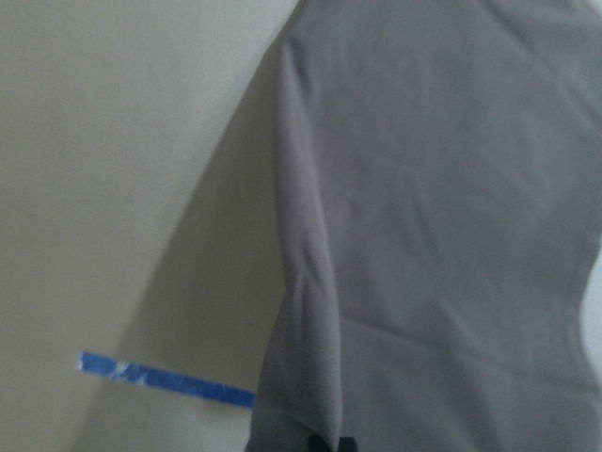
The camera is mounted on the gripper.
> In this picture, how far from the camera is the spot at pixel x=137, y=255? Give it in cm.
24.0 cm
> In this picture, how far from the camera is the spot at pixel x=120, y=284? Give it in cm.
23.6 cm
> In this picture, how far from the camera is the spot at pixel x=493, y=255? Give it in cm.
33.0 cm
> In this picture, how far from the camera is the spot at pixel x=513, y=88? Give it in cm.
33.8 cm
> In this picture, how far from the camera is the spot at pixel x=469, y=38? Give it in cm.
32.2 cm
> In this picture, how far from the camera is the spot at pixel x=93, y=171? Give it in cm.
23.2 cm
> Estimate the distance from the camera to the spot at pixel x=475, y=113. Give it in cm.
32.3 cm
